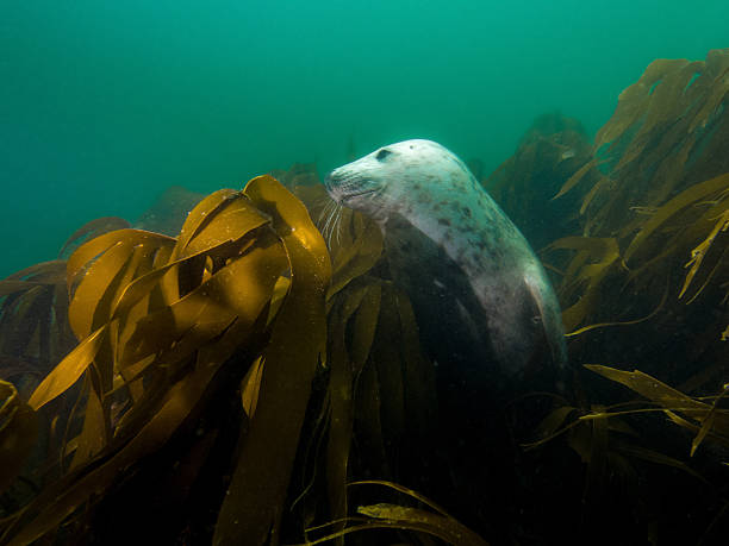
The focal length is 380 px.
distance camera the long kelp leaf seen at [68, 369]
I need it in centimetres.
85.3
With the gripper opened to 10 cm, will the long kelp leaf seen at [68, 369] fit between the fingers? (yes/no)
yes
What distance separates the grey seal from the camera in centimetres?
122.2
